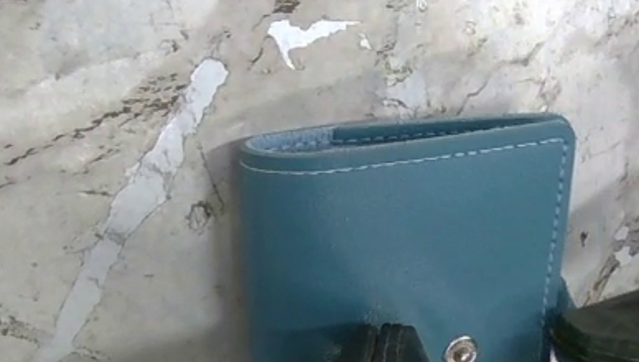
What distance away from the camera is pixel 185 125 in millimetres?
135

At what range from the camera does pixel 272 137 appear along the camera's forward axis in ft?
0.464

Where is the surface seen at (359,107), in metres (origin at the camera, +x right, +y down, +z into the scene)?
(0.009, -0.016, 0.157)

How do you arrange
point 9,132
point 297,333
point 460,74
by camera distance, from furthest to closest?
point 460,74
point 297,333
point 9,132

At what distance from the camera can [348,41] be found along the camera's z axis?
151 millimetres

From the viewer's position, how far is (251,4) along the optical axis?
136 mm

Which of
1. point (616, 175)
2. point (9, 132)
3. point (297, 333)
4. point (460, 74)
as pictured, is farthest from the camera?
point (616, 175)

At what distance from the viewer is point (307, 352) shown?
0.144 m

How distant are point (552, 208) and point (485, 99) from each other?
0.123 feet

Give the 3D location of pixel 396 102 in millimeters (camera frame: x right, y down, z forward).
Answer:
(18, -17, 163)

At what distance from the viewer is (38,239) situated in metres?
0.124

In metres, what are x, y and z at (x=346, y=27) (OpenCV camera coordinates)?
(0.006, -0.031, 0.150)

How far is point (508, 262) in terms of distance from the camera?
0.156m

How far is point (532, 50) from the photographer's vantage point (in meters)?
0.186

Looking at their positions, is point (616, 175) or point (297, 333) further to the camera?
point (616, 175)

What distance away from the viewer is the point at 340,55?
0.494 feet

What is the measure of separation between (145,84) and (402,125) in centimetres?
5.1

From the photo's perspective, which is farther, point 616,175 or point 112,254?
point 616,175

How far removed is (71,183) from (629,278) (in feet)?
0.675

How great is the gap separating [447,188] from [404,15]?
4.0 centimetres

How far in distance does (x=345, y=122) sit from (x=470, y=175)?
29 millimetres

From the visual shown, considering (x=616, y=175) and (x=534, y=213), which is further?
(x=616, y=175)

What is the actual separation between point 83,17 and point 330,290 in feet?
0.209
